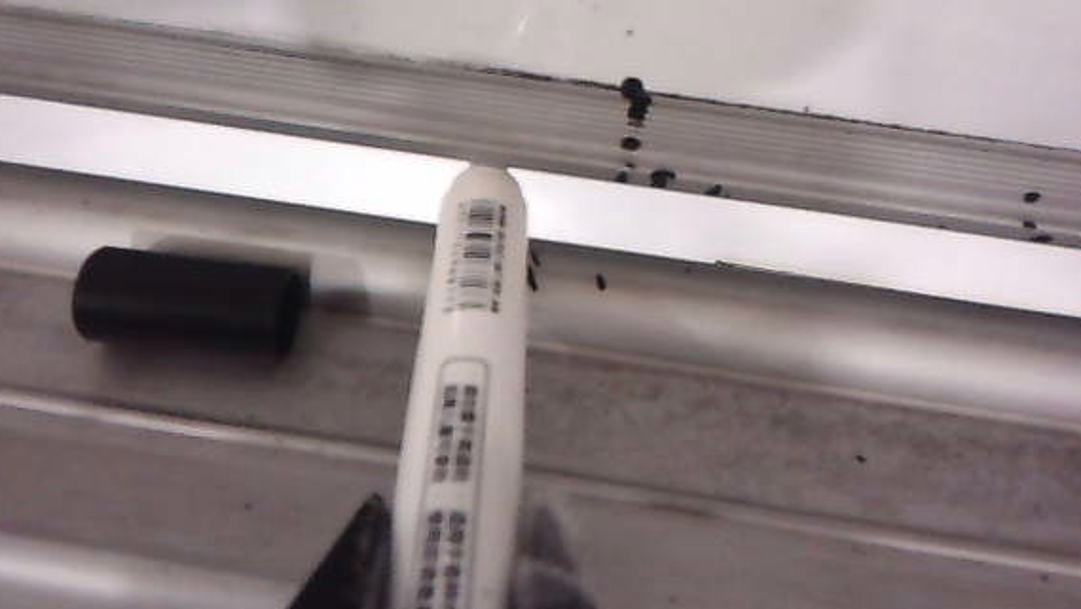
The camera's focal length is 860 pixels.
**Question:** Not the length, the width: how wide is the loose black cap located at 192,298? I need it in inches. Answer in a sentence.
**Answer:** The loose black cap located at 192,298 has a width of 0.6 inches.

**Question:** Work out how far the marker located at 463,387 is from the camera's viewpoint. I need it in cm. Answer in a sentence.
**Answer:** The marker located at 463,387 is at a depth of 10.7 centimeters.

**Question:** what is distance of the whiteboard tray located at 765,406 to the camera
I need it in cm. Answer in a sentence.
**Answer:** The whiteboard tray located at 765,406 appears at a camera distance of 13.9 centimeters.

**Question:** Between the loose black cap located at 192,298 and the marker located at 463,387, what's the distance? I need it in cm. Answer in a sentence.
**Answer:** The distance separating the loose black cap located at 192,298 and the marker located at 463,387 is roughly 5.3 centimeters.

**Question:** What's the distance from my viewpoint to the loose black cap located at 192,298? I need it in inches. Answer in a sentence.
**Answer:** The depth of the loose black cap located at 192,298 is 5.3 inches.

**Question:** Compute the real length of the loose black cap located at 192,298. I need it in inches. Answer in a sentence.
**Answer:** The real-world length of the loose black cap located at 192,298 comes to approximately 1.4 inches.

